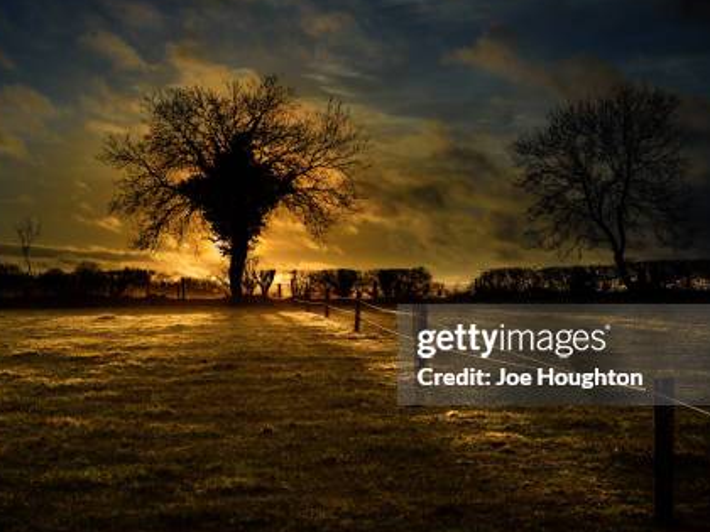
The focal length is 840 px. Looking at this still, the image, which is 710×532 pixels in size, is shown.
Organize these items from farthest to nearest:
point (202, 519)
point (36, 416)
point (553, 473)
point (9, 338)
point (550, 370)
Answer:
point (9, 338) > point (550, 370) > point (36, 416) > point (553, 473) > point (202, 519)

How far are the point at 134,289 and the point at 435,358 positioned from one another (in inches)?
1462

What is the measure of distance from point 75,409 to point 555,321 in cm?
2321

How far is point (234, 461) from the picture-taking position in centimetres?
1031

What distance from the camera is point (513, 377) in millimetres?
18373

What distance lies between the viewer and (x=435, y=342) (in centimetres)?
2506

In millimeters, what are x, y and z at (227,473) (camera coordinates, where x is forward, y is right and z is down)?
(9757, -1483, 2412)

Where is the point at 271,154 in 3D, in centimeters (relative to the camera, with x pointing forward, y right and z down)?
(5096, -510, -679)

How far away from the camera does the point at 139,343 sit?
80.4 ft

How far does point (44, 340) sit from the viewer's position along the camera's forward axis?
2539 centimetres

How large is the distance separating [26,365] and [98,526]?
491 inches

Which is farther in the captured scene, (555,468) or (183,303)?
(183,303)

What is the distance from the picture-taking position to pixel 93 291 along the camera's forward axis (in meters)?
53.4

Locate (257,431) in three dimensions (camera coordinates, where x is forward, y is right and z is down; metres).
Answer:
(12.05, -1.39, 2.37)

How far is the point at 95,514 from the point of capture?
26.9 feet

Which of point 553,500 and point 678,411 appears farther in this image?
point 678,411

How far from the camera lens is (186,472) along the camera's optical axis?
9791 millimetres

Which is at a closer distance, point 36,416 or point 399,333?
point 36,416

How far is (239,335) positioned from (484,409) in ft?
47.9

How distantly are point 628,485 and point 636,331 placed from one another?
2069 centimetres

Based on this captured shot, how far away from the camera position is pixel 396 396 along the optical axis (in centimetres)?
1537

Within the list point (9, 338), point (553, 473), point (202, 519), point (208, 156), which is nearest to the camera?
point (202, 519)

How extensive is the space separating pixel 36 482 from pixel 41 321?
26822 mm
